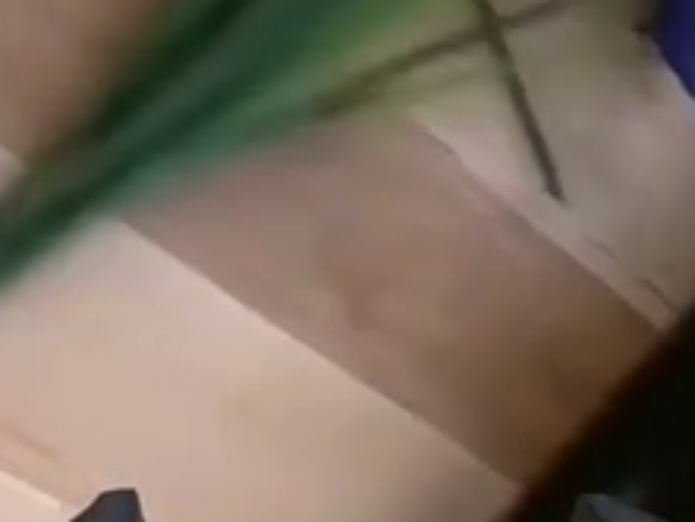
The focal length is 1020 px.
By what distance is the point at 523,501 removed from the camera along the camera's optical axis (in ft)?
0.716

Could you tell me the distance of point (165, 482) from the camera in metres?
0.195

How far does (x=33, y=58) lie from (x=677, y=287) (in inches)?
5.12

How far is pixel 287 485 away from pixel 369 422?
0.021 m

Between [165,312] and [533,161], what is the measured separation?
0.238ft

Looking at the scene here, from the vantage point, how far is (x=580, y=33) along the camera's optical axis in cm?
18.6

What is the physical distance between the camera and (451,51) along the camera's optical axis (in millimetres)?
181

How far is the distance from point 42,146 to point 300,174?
0.145 ft

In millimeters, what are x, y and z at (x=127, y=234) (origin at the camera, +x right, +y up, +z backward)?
(-39, 4, -177)

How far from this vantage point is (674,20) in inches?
6.79

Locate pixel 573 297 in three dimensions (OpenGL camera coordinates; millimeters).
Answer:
(44, -8, -204)

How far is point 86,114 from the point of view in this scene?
169mm

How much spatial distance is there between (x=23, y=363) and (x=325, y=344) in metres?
0.056

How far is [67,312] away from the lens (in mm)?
179

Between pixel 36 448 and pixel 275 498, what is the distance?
0.049 meters

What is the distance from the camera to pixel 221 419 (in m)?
0.194

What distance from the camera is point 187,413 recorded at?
7.54 inches

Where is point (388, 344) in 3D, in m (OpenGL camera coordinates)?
(0.008, -0.016, -0.198)
